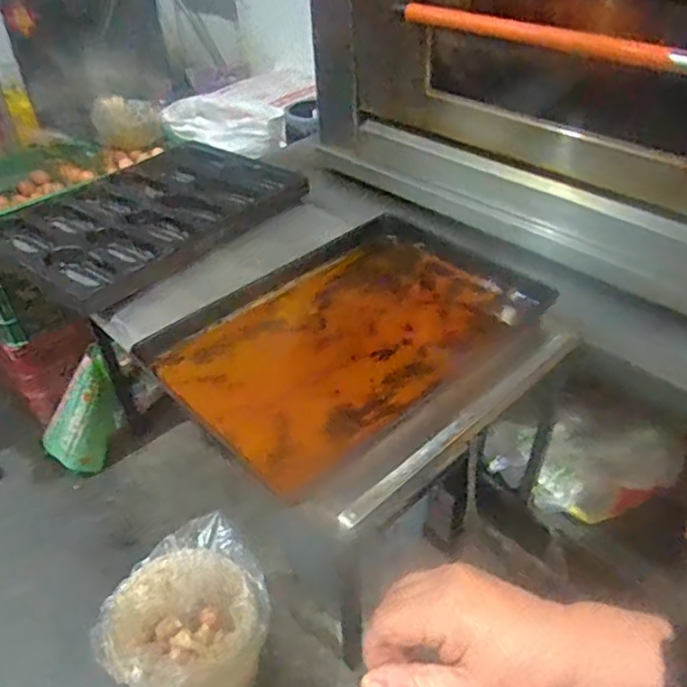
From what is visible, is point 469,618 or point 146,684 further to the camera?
point 146,684

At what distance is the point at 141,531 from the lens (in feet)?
5.31

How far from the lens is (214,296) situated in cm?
109.0

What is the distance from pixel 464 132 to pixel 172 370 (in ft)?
2.57

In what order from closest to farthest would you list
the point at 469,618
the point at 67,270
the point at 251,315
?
the point at 469,618 < the point at 251,315 < the point at 67,270

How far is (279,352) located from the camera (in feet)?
3.19

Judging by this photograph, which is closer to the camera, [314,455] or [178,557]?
[314,455]

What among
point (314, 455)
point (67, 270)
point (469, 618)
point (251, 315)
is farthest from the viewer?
point (67, 270)

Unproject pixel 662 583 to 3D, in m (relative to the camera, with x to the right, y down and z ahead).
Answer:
(0.685, 0.517, 1.313)

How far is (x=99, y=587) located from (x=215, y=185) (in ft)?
3.29

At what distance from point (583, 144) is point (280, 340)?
642 mm

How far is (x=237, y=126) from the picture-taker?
5.633 feet

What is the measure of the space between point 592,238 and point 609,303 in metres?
0.14

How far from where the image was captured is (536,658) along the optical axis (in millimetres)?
328

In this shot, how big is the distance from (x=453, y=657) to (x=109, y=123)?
1751mm

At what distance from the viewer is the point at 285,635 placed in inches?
53.93

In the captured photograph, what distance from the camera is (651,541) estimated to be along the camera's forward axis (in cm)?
133.0

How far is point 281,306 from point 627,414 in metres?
0.87

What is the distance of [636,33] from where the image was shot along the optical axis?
37.81 inches

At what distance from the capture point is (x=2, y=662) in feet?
4.40

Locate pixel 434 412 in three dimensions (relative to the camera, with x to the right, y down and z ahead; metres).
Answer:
(0.136, 0.103, 0.915)

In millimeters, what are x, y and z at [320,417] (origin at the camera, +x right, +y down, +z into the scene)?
(-33, 106, 872)

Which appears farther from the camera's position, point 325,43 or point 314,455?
point 325,43
